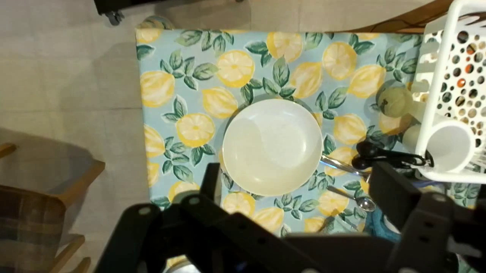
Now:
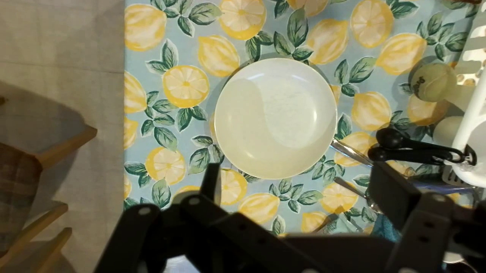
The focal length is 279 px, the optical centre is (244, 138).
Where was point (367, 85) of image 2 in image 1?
[343, 108]
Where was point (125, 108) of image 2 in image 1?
[147, 153]
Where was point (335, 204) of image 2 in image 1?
[331, 208]
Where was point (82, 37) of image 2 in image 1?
[83, 80]
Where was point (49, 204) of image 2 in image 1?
[67, 238]
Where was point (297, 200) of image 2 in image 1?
[298, 209]
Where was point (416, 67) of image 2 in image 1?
[380, 90]
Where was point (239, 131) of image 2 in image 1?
[244, 160]
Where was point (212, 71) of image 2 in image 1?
[215, 115]
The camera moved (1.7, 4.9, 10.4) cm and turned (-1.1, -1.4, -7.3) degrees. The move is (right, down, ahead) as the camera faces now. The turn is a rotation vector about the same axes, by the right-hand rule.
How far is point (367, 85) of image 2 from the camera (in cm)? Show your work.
Match in image 1: (343, 108)
Lens distortion: small
Corrected for the turn = (343, 108) rotated by (1.1, 1.4, 7.3) degrees = (354, 116)
Disparity in y = 116 − 85 = 31 px
Pixels from centre = 116 − 138 = -22 px
Depth = (focal length × move down − pixels from centre × move ahead) ÷ disparity = (279 × 4.9 − (-22) × 10.4) ÷ 31 = (1367.1 − (-228.8)) ÷ 31 = 1595.9 ÷ 31 = 51.5 cm
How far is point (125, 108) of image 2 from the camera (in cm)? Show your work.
Match in image 1: (147, 153)
Lens distortion: small
Corrected for the turn = (147, 153) rotated by (1.1, 1.4, 7.3) degrees = (154, 136)
Disparity in x = 154 − 125 = 29 px
Pixels from centre = 154 − 244 = -90 px
Depth = (focal length × move right − pixels from centre × move ahead) ÷ disparity = (279 × 1.7 − (-90) × 10.4) ÷ 29 = (474.3 − (-936)) ÷ 29 = 1410.3 ÷ 29 = 48.6 cm
